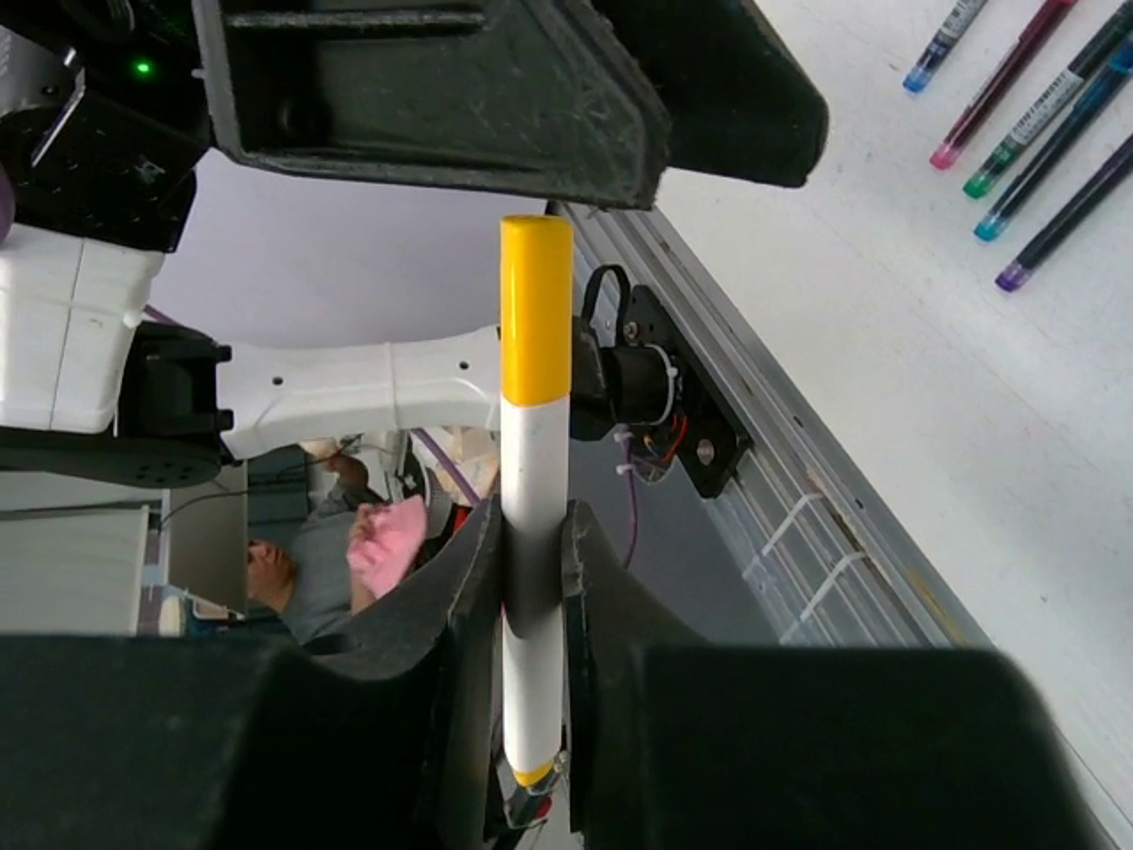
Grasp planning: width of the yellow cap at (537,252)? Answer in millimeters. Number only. 12
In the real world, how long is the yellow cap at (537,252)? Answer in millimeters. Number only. 31
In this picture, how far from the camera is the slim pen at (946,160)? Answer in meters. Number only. 0.332
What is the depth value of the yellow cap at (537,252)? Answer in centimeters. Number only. 11.0
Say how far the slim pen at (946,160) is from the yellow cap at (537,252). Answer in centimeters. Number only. 30.8
